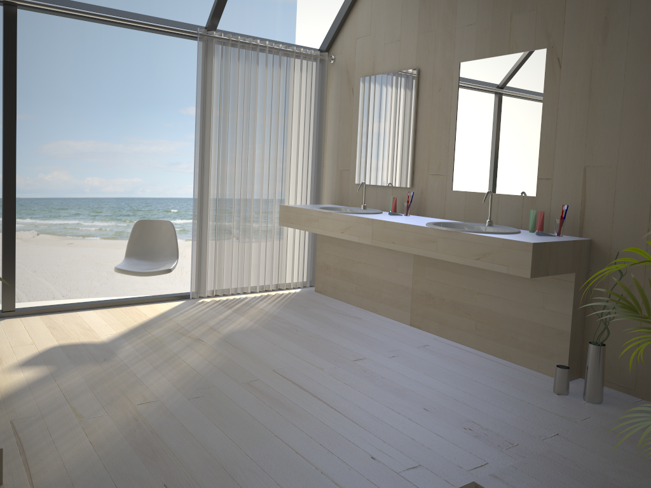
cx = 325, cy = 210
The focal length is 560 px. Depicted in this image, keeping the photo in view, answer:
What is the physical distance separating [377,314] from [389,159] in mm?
1193

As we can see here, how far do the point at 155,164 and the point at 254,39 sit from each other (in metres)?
10.1

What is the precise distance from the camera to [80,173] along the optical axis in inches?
528

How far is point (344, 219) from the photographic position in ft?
13.0

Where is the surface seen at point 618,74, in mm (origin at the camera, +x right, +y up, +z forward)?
(1527, 706, 2928)

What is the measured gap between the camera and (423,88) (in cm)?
407

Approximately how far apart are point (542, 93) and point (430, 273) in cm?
137

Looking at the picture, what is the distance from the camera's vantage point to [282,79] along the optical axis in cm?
472

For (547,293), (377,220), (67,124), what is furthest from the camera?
(67,124)

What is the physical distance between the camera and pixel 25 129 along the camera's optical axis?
12787 millimetres

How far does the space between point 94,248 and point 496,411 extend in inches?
504

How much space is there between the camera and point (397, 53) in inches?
169

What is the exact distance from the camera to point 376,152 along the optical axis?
14.7 feet

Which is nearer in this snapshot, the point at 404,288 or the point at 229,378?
the point at 229,378

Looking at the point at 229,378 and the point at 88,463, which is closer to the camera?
the point at 88,463

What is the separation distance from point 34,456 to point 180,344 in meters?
1.34

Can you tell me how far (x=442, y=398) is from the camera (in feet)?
9.00

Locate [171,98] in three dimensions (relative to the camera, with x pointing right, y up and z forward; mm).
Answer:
(-3850, 2796, 14111)

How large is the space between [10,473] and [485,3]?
3507 mm

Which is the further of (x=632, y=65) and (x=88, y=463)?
(x=632, y=65)

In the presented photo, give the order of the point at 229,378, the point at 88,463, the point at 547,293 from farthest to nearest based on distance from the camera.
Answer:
the point at 547,293 > the point at 229,378 > the point at 88,463

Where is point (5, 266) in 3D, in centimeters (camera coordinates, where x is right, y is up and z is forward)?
(-213, -37, 374)

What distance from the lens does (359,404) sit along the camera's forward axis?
2.62 m
